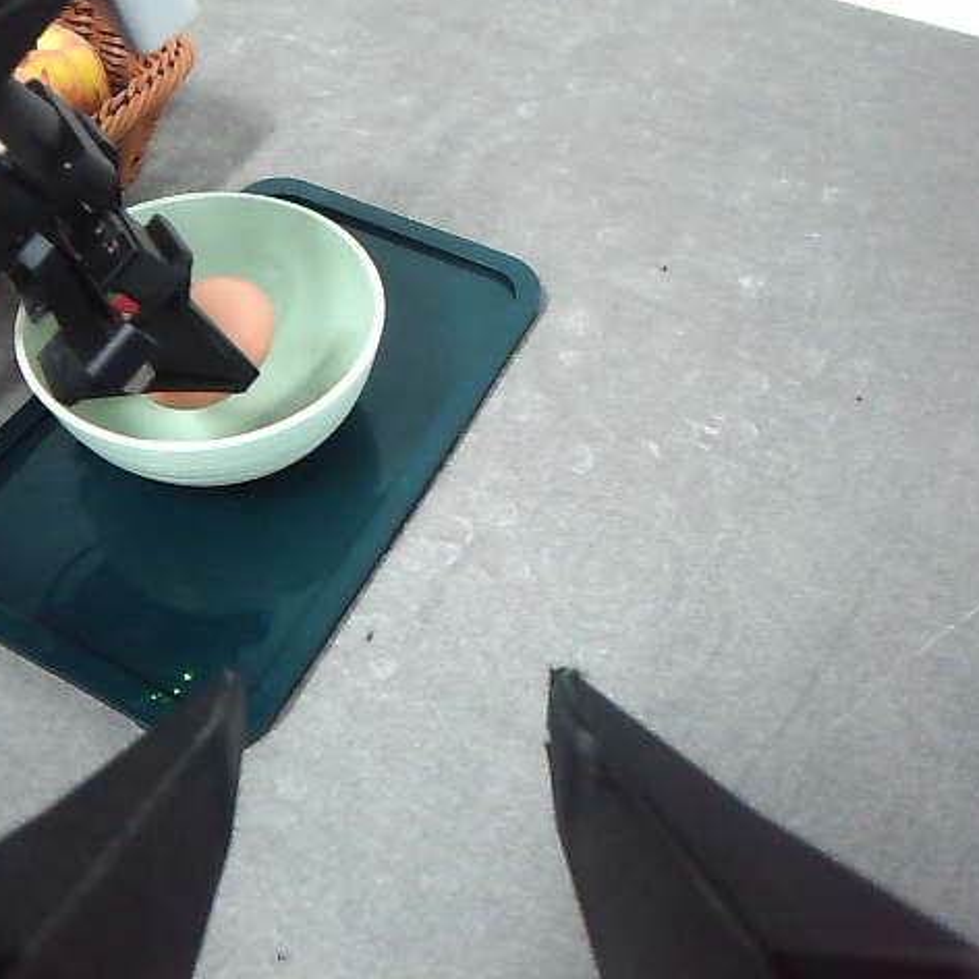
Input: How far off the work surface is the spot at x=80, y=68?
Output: 0.070 metres
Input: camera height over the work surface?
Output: 0.311 metres
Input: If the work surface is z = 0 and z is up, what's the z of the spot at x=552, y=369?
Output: 0.000 metres
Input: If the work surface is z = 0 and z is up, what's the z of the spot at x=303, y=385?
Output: 0.019 metres
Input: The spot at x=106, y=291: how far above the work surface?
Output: 0.110 metres
